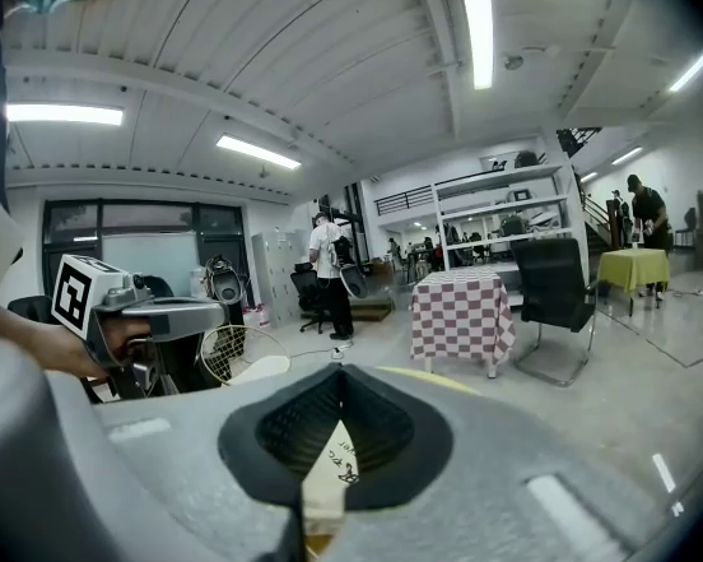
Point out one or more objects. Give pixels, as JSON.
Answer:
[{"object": "bag", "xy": [331, 472]}]

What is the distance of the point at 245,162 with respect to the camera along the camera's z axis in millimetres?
2517

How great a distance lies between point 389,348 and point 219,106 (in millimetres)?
3045

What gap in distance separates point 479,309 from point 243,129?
3071 millimetres

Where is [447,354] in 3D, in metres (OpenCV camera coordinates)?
(0.741, 0.572, 1.377)

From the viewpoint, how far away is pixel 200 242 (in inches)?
114.76

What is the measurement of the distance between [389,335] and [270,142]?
3.11 metres

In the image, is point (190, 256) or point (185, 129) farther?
point (190, 256)

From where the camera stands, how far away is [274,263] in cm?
354.4

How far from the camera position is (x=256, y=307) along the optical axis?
337.1 cm

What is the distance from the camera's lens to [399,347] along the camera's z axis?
2.09 m

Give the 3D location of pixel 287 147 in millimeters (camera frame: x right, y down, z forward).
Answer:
(-937, -1983, 2396)

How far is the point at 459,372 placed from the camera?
1402 mm

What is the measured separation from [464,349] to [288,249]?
353.9cm

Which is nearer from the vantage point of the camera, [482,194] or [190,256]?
[190,256]

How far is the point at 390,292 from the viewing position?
362.1cm

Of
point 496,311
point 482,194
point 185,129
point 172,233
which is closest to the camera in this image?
point 496,311

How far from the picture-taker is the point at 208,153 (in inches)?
78.31
